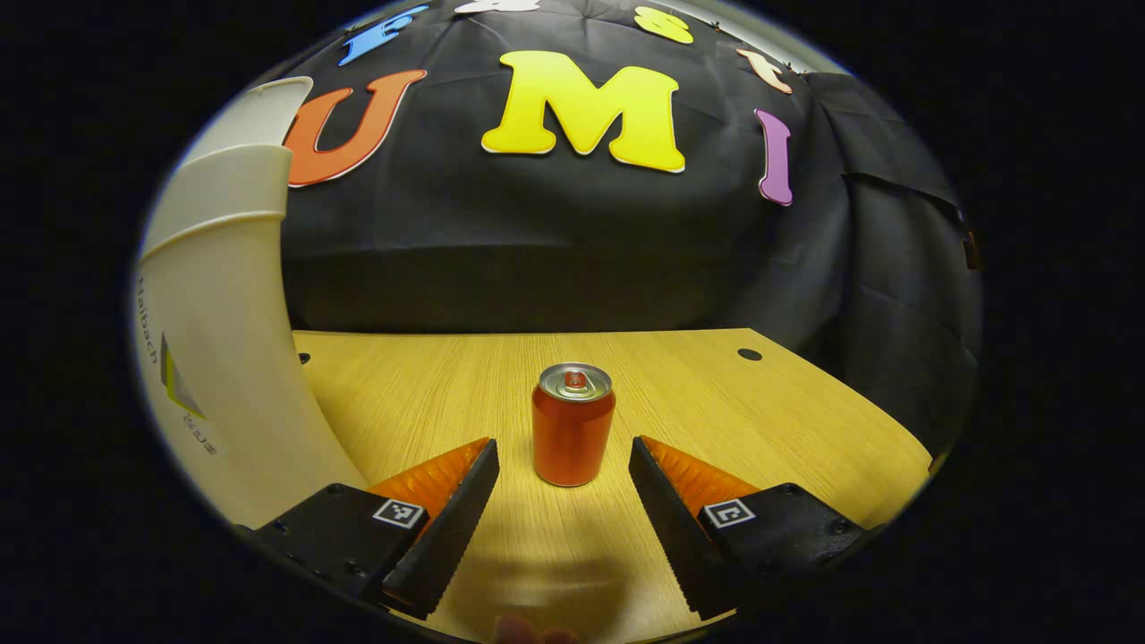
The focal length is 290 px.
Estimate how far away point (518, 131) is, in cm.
32.9
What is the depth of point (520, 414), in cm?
31.0
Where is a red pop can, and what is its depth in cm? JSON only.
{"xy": [574, 399], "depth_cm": 17.7}
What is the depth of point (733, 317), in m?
0.58
